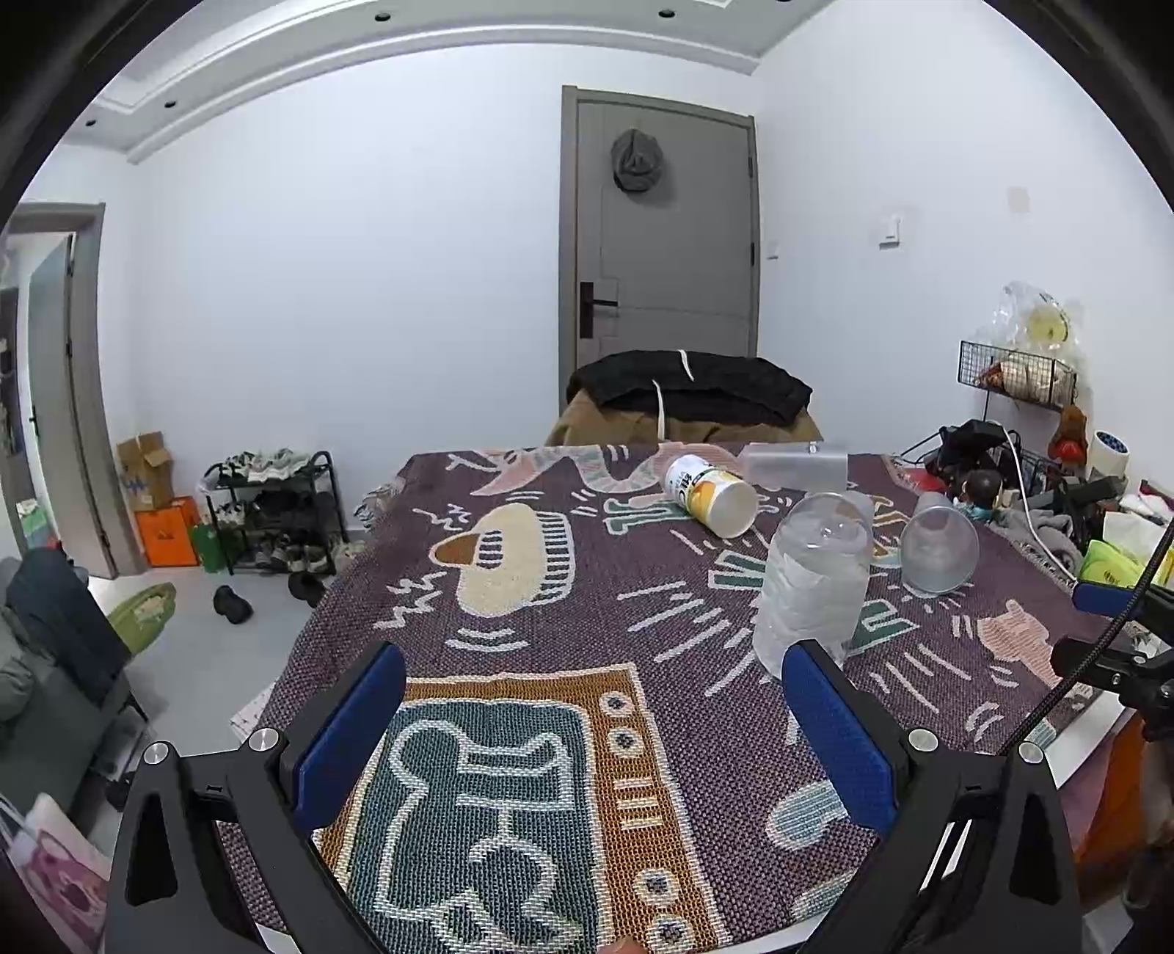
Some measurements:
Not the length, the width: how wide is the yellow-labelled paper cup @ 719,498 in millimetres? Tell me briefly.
Roughly 59 millimeters.

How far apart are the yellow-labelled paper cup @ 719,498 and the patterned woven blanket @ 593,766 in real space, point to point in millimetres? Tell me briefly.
approx 304 millimeters

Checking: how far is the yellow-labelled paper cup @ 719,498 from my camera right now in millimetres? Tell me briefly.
About 446 millimeters.

